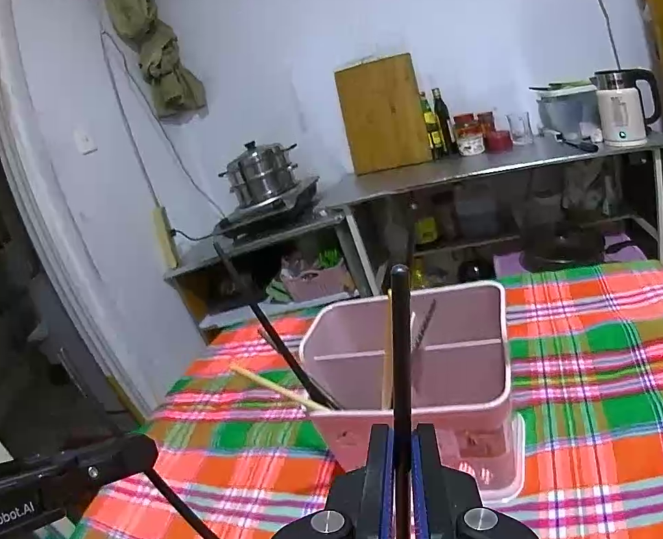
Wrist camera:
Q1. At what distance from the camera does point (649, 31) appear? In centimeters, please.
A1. 112.1

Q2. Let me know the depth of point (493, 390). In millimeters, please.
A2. 271

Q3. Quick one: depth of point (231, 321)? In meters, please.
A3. 1.585

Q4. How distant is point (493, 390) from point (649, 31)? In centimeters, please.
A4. 175.8

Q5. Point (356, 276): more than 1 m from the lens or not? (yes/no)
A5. yes

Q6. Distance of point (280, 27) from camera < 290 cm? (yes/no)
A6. yes

